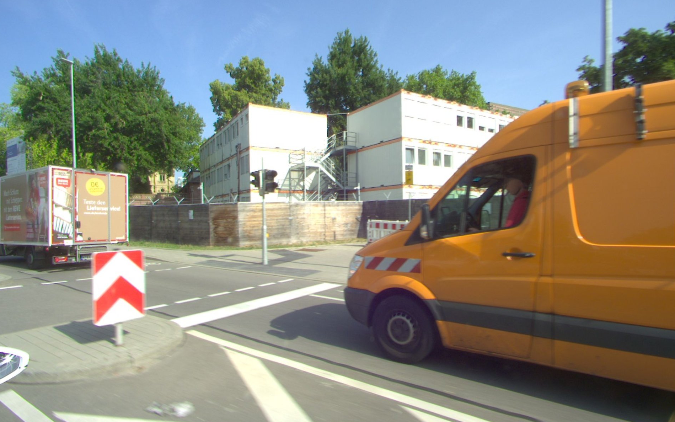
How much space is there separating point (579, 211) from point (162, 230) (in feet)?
65.2

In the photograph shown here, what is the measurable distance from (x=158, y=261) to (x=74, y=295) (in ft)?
19.7

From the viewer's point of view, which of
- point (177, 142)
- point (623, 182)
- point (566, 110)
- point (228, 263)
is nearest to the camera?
point (623, 182)

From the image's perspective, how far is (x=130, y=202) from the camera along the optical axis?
38.4 ft

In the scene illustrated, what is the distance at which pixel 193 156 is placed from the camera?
74.8 metres

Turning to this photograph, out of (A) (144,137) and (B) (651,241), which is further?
(A) (144,137)

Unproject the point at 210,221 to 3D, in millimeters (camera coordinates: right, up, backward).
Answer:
(-6089, -477, -16705)

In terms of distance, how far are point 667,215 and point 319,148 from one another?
974 inches

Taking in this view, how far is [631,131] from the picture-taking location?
2.77 meters

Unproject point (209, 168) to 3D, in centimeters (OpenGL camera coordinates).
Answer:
(-1272, 406, -3480)

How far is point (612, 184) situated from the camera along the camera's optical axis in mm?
2775

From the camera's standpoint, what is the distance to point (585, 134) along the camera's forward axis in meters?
2.95

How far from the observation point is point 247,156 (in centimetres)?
2474

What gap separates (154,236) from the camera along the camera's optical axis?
1932 cm

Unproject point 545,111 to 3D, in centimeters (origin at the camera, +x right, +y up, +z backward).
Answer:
(188, 86, -318)

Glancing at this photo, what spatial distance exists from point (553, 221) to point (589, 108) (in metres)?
0.96

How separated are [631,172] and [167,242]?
1919 cm

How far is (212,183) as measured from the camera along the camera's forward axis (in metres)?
34.0

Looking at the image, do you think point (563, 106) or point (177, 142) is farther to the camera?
point (177, 142)

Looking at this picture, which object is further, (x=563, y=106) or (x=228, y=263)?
(x=228, y=263)

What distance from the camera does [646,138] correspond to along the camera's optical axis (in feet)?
8.87

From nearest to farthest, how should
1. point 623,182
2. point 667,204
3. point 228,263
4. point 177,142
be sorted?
1. point 667,204
2. point 623,182
3. point 228,263
4. point 177,142

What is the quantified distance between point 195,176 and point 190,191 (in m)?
3.12
